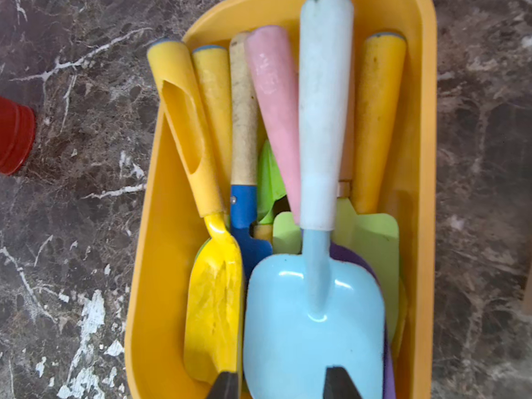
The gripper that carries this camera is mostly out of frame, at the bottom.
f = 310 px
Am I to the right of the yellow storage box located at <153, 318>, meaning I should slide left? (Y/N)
Y.
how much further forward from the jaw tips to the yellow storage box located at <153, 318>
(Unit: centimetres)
8.3 cm.
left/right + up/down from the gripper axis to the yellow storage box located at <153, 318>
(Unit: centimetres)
Left by 7.8 cm, then down by 5.4 cm.
